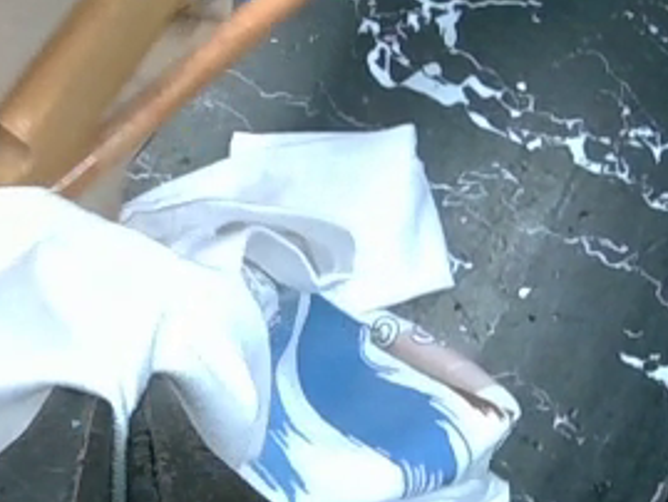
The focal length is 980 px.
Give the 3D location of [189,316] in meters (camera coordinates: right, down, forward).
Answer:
(-0.021, 0.010, 0.142)

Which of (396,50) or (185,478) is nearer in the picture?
(185,478)

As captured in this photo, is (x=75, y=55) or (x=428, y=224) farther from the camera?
(x=428, y=224)

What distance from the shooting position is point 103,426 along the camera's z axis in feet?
0.373

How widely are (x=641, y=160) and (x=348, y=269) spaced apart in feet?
0.529

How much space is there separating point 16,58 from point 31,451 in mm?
90

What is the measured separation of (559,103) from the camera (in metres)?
0.496

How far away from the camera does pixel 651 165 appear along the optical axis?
1.642ft

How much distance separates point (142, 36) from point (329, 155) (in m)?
0.261

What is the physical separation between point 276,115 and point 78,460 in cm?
37.5

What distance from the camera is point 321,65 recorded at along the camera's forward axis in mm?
472

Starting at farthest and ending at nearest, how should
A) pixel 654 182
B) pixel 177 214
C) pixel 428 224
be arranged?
1. pixel 654 182
2. pixel 428 224
3. pixel 177 214

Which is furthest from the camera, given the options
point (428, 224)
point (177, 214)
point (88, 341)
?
point (428, 224)

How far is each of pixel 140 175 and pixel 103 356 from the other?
32.7 cm

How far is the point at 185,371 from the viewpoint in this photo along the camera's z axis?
0.136m

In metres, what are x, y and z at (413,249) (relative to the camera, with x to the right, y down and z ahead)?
(0.033, 0.000, 0.449)

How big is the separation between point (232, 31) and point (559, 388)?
0.301m

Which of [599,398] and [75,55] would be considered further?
[599,398]

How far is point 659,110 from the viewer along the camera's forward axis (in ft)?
1.660

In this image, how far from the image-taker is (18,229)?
0.152 m

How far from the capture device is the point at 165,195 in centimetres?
44.1

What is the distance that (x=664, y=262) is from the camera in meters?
0.494

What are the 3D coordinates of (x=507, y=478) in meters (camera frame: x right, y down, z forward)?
(0.076, 0.103, 0.462)
